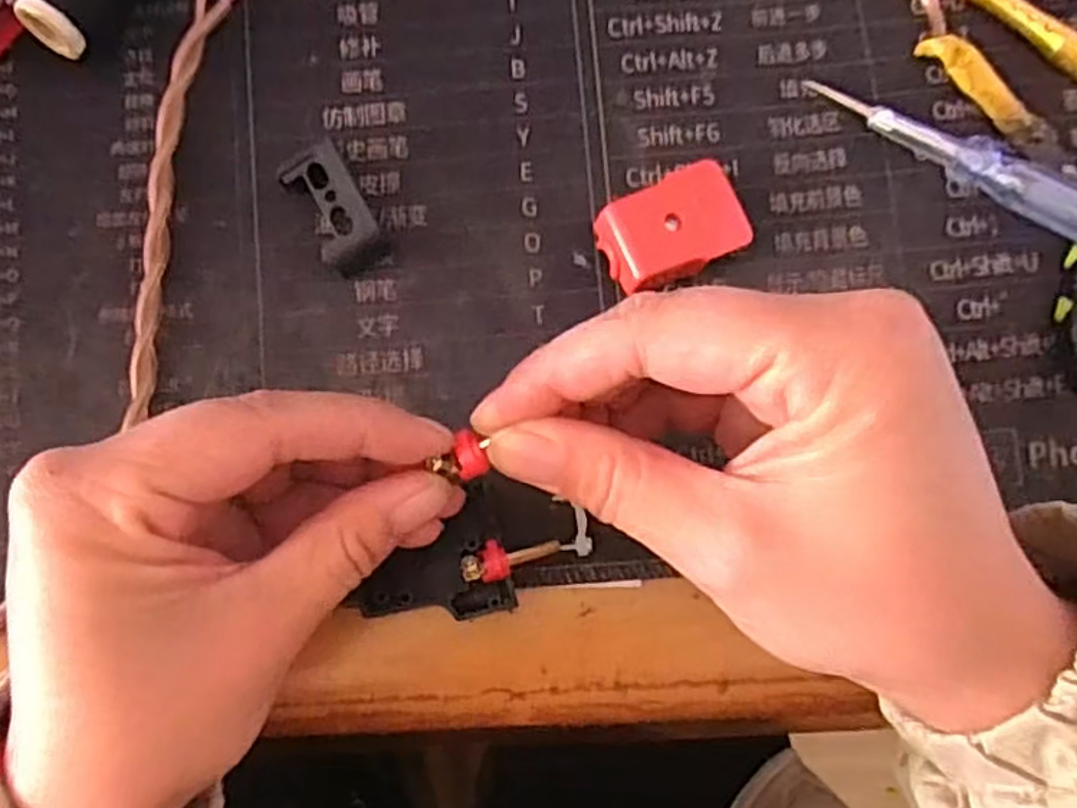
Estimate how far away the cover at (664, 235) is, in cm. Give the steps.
Endpoints: (605, 262), (737, 196)
Real size ≈ 4.4 cm
Apparent size = sqrt((737 - 605)^2 + (262 - 196)^2) = 148 px
Focal length ≈ 830 px
Depth = focal length * real size / apparent size = 830 * 4.4 / 148 = 24.7 cm
